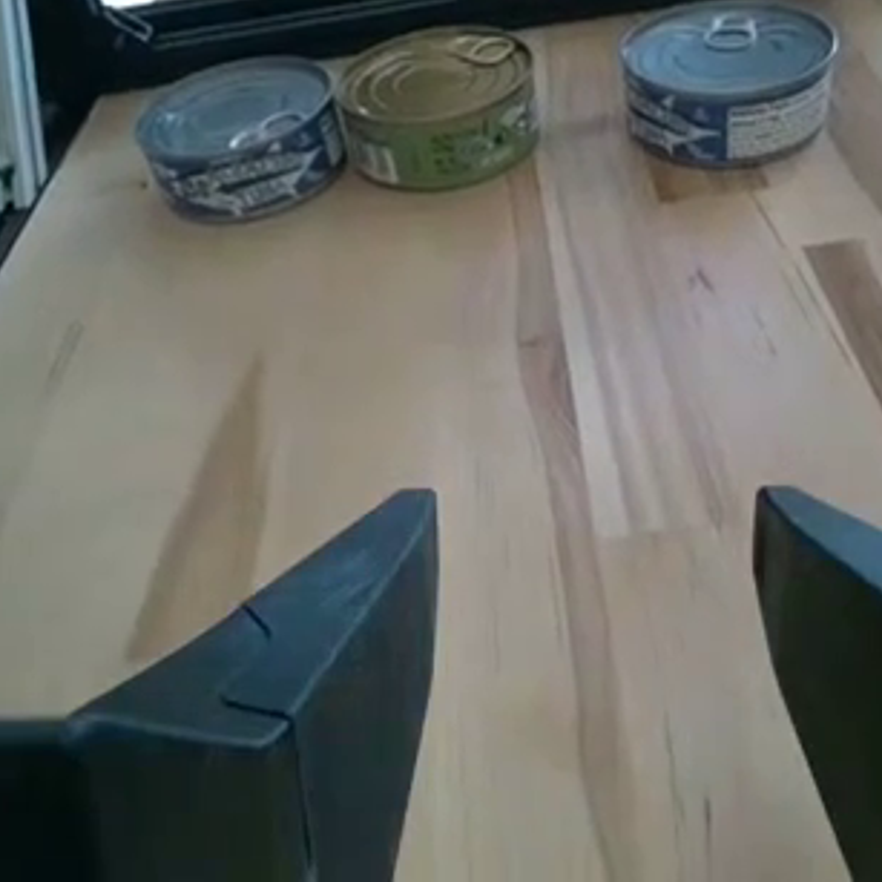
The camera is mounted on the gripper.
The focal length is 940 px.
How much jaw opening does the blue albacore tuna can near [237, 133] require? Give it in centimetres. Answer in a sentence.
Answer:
Measured across, the blue albacore tuna can near [237, 133] comes to 7.6 centimetres.
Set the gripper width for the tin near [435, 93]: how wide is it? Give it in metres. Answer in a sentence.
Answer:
The physical width of the tin near [435, 93] comes out to 0.076 metres.
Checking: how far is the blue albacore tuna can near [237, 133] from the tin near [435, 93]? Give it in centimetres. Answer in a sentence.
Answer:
The distance from the blue albacore tuna can near [237, 133] to the tin near [435, 93] is 8.2 centimetres.
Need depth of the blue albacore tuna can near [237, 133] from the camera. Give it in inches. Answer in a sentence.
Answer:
The blue albacore tuna can near [237, 133] lies at roughly 14.9 inches from the camera.
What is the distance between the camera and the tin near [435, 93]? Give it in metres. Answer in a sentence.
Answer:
Relative to the camera, the tin near [435, 93] sits at a depth of 0.385 metres.
